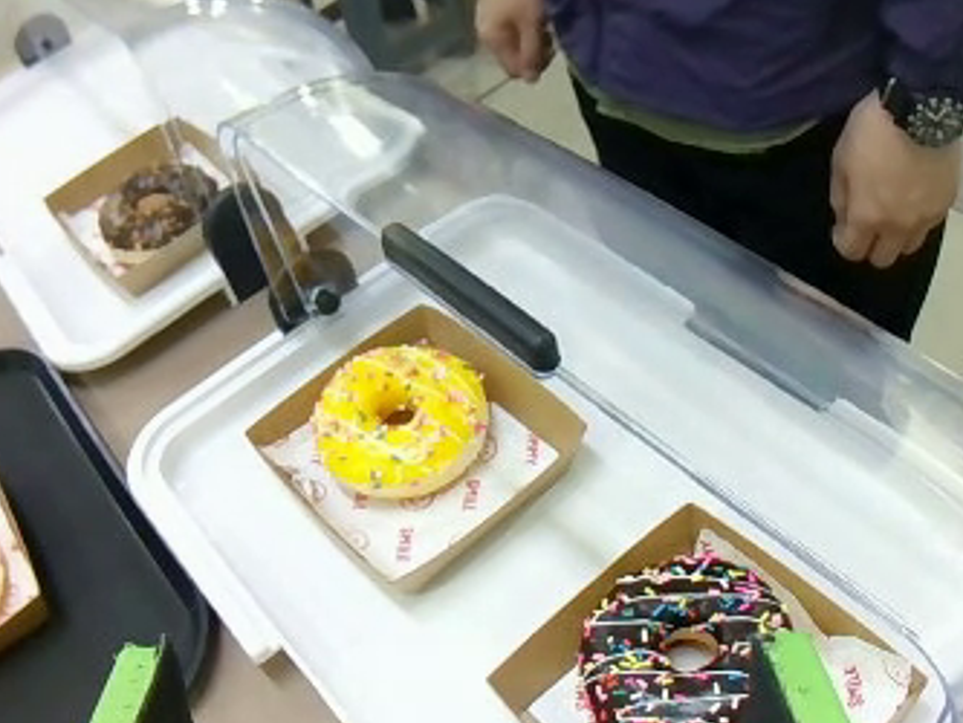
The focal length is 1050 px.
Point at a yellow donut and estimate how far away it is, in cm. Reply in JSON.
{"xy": [400, 417], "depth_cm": 56.4}
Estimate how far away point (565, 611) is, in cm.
45.6
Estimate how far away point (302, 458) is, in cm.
57.1
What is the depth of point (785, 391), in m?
0.55
